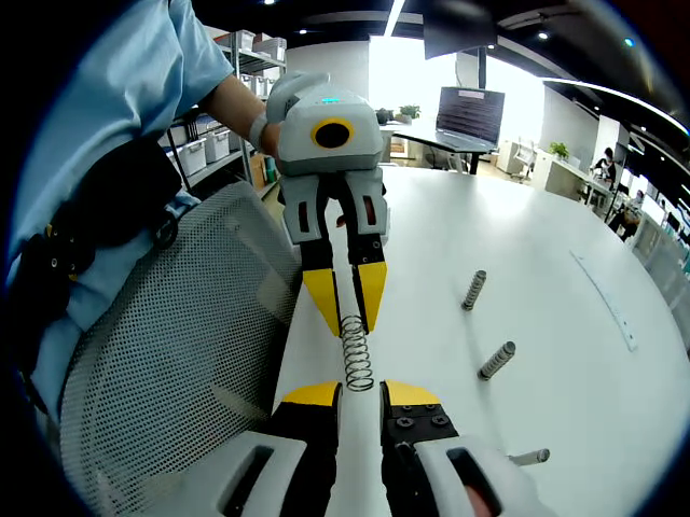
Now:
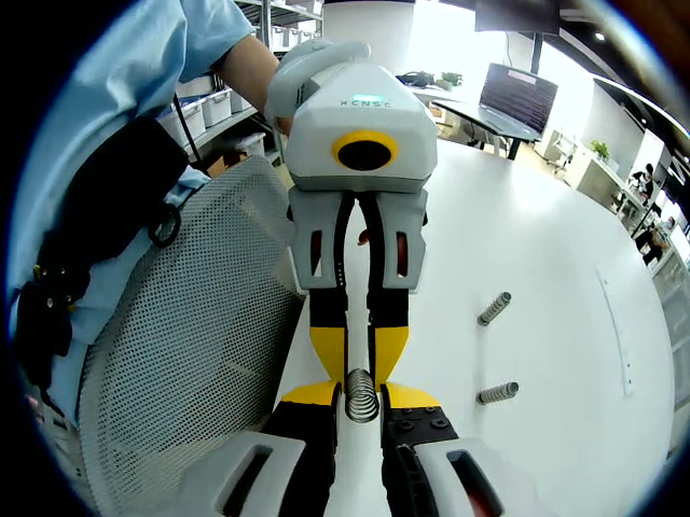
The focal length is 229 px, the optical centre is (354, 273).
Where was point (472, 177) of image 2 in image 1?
[437, 193]
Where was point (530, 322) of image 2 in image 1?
[514, 302]
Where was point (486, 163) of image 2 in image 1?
[450, 179]
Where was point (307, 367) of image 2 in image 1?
[303, 369]
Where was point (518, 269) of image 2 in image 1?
[491, 261]
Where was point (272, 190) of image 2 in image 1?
[258, 215]
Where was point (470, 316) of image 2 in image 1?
[454, 304]
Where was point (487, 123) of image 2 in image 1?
[445, 143]
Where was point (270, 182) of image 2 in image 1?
[255, 208]
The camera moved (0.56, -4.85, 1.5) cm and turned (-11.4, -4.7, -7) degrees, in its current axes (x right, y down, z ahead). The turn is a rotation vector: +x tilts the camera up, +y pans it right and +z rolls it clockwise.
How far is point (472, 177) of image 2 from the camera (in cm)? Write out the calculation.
Same point in image 1: (437, 193)
Lens distortion: too large to triangulate
Depth by eye: about 45.4 cm
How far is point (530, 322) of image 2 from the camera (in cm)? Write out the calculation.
Same point in image 1: (514, 302)
Lens distortion: too large to triangulate
Depth by eye: about 23.6 cm
